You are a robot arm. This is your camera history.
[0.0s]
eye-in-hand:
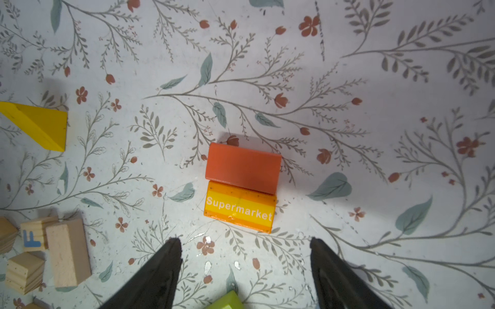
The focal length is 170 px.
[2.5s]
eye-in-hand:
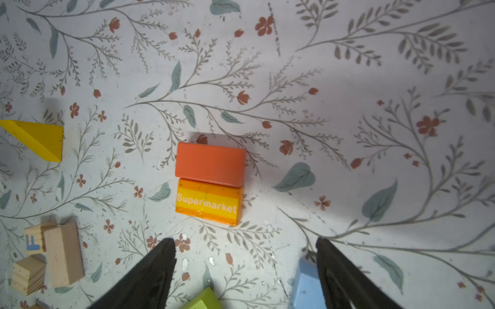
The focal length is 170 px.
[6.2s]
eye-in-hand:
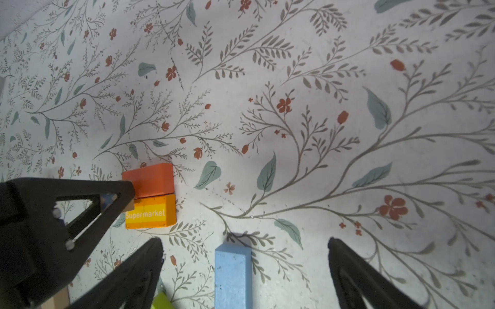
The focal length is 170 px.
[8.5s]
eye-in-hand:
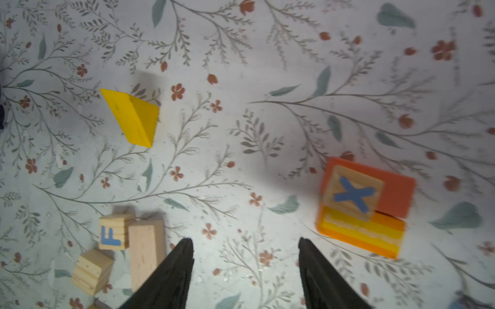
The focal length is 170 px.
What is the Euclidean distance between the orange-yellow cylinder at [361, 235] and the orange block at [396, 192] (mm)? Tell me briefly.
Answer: Close to 39 mm.
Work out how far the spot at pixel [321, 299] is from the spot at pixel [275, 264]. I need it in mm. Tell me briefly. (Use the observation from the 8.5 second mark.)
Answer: Looks like 94 mm.
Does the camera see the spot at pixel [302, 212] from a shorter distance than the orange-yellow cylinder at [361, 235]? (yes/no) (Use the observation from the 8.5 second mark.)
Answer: No
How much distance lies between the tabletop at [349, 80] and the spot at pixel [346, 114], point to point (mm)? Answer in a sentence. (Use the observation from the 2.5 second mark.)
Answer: I'd say 25 mm.
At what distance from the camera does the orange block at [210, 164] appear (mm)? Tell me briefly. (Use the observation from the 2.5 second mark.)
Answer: Approximately 144 mm.
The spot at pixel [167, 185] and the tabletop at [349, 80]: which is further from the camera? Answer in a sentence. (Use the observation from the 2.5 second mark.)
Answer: My answer is the spot at pixel [167, 185].
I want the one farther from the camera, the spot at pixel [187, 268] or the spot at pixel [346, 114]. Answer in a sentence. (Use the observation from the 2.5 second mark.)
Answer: The spot at pixel [187, 268] is more distant.
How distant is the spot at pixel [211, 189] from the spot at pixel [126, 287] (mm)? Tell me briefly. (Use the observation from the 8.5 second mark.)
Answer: About 139 mm.
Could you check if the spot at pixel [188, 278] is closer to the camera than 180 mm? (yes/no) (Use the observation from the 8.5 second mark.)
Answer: Yes
